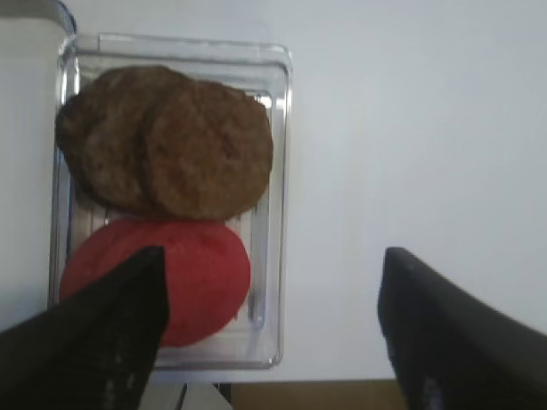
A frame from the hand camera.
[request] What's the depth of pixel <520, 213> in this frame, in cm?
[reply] 32.9
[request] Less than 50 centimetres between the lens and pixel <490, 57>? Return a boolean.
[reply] true
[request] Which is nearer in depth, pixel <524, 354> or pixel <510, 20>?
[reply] pixel <524, 354>
